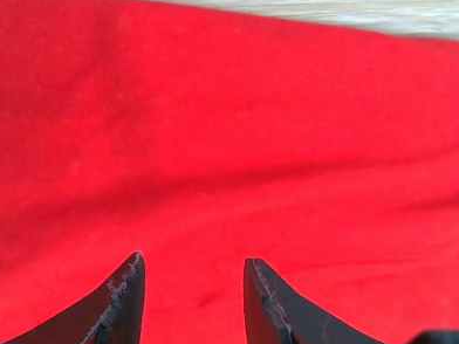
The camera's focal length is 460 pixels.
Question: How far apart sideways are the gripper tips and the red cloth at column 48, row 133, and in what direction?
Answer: 68 millimeters left

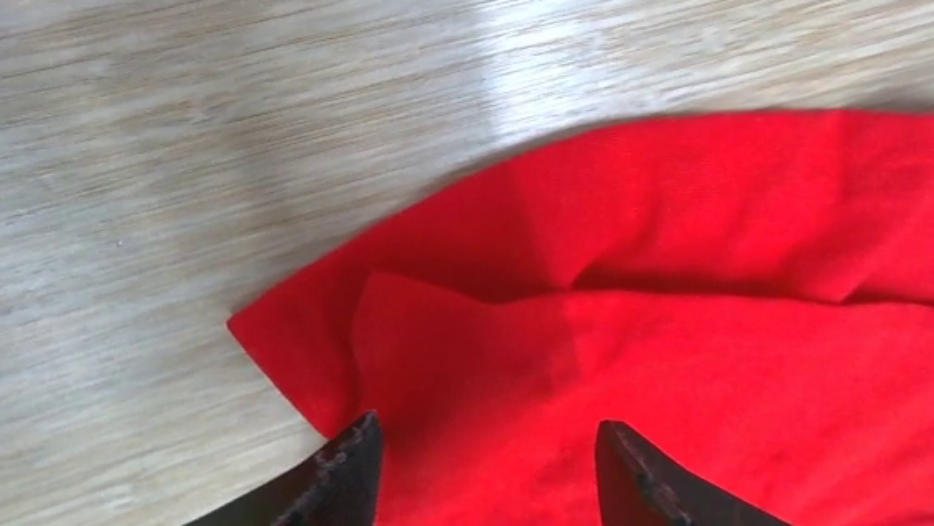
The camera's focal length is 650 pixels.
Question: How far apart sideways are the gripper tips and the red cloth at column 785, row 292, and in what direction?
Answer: 91 millimeters right

